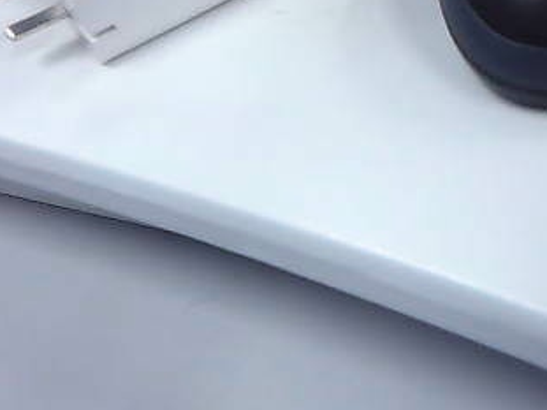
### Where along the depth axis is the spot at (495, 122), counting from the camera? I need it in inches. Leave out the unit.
6.6

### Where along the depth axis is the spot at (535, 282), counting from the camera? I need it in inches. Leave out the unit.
5.5

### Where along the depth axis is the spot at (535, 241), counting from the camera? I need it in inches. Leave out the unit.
5.7

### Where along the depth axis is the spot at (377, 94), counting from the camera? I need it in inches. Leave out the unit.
7.2

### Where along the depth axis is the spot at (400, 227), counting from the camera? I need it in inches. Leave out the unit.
6.1

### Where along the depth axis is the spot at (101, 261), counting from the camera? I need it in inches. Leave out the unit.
9.2

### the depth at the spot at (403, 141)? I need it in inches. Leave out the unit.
6.7

